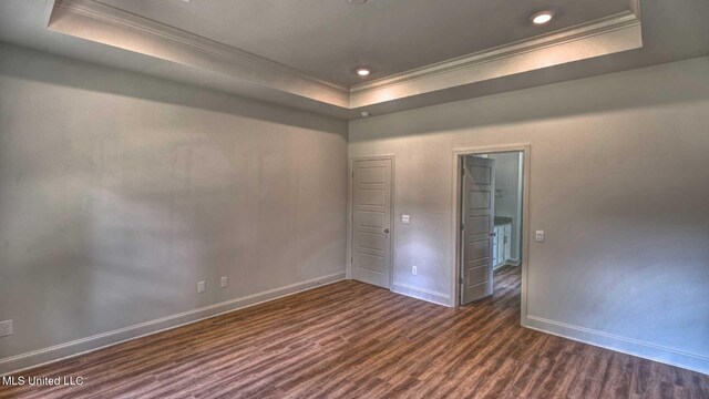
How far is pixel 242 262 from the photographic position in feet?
14.7

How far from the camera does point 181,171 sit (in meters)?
3.88

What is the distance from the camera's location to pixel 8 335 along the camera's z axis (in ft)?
9.41

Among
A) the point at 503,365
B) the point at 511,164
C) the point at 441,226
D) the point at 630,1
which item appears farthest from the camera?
the point at 511,164

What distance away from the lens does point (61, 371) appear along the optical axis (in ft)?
9.61

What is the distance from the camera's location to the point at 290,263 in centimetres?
507

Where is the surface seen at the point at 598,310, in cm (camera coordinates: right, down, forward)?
(252, 115, 350)

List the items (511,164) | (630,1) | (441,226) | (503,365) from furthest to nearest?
(511,164)
(441,226)
(503,365)
(630,1)

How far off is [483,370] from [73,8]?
4525 mm

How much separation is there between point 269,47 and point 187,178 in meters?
1.75

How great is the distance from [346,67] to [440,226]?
8.07 ft

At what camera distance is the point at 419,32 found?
124 inches

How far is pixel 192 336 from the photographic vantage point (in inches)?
144

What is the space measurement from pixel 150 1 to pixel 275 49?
3.88ft

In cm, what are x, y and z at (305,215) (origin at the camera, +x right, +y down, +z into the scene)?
(-76, 25, 525)

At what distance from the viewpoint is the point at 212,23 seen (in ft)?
9.89

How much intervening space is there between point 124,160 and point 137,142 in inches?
9.0

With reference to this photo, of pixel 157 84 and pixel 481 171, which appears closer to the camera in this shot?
pixel 157 84

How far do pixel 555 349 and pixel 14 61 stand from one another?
560 cm

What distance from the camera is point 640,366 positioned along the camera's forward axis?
122 inches

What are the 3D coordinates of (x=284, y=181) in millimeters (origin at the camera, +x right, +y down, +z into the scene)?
(-1021, -265, 4930)

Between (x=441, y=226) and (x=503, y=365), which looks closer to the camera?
(x=503, y=365)

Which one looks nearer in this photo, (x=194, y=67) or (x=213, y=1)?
(x=213, y=1)
